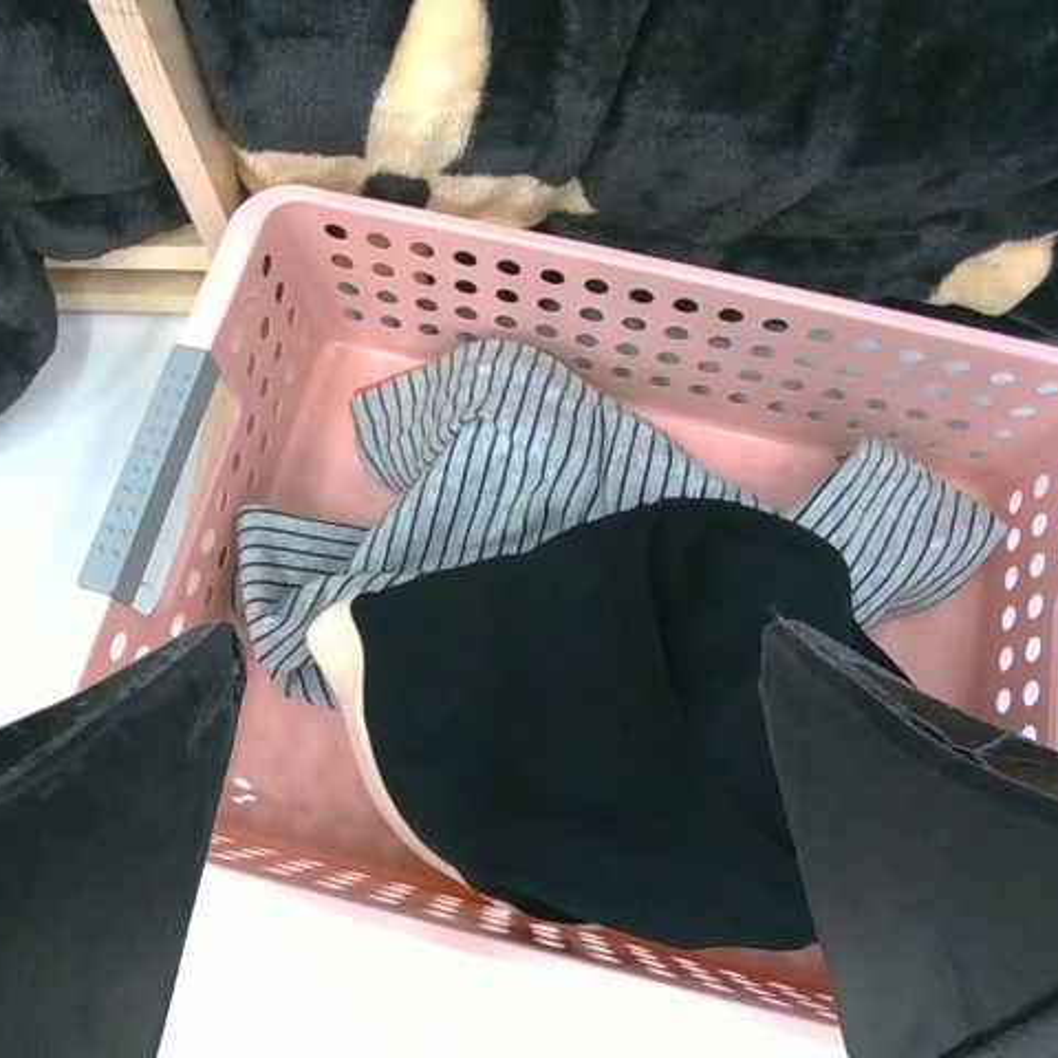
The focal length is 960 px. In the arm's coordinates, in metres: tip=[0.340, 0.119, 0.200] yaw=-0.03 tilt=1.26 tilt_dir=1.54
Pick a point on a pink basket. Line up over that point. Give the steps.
Pink basket: pixel (768, 369)
Where the gripper would land: (497, 749)
Offset right in the image ≈ 0.092 m
Offset up in the image ≈ 0.133 m
Image right, in the arm's axes = (cos(yaw), sin(yaw)) = (cos(-0.03), sin(-0.03)) = (1.000, -0.030)
Image up, in the arm's axes = (-sin(yaw), cos(yaw)) = (0.030, 1.000)
Move = offset right · image right + offset up · image up = 0.092 · (1.000, -0.030) + 0.133 · (0.030, 1.000) = (0.096, 0.130) m
New position = tip + move = (0.340, 0.119) + (0.096, 0.130) = (0.436, 0.249) m
Distance to move = √(0.096² + 0.130²) = 0.162 m
Lined up before the move (within 0.02 m)? 0.162 ≥ 0.02, so no
